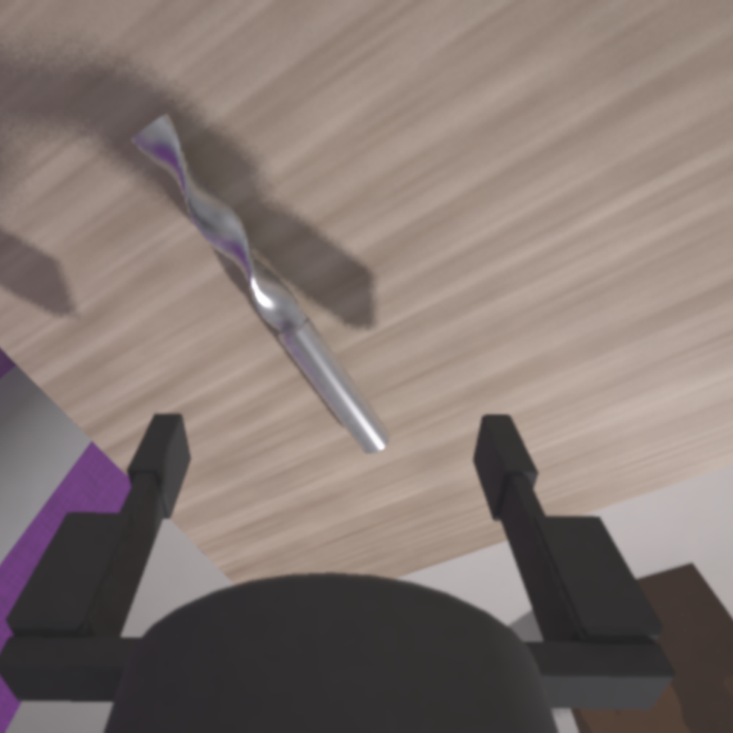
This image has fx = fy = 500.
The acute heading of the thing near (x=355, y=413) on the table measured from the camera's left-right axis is 60 degrees.
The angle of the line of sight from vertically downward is 29 degrees.
